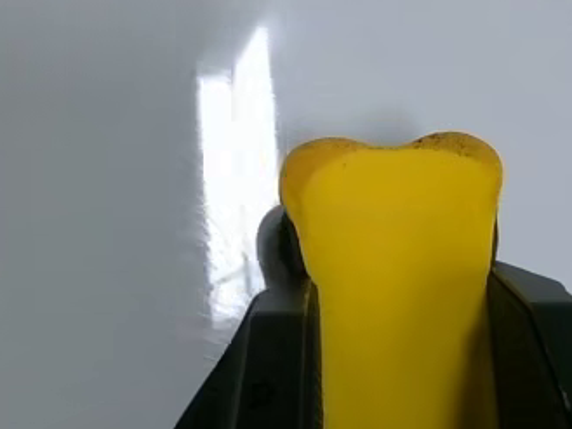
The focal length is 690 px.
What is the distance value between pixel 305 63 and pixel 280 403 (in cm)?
6.5

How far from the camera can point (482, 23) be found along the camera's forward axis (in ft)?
0.401

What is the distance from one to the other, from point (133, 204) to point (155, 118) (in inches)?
0.55

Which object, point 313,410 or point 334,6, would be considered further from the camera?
point 334,6

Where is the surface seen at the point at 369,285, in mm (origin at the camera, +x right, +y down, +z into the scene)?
(11, 10, 92)

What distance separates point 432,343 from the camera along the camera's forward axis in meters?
0.091

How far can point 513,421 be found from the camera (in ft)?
0.265

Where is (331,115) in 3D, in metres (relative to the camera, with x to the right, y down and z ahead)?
(0.008, -0.016, 0.114)

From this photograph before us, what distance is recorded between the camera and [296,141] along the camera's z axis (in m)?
0.112

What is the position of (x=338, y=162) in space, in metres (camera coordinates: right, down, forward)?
(0.007, -0.007, 0.096)

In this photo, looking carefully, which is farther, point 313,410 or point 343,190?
point 343,190

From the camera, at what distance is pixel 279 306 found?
0.087 m

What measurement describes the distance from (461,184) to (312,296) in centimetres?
2.7

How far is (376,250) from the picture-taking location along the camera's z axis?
3.69 inches

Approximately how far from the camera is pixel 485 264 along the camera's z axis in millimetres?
95

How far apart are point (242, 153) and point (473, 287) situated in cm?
4.2

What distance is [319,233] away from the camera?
95 millimetres

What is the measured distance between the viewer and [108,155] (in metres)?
0.107

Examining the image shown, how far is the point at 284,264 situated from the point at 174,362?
0.070 feet

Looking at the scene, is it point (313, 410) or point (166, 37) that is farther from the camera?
point (166, 37)

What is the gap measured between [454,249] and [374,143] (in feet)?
0.091
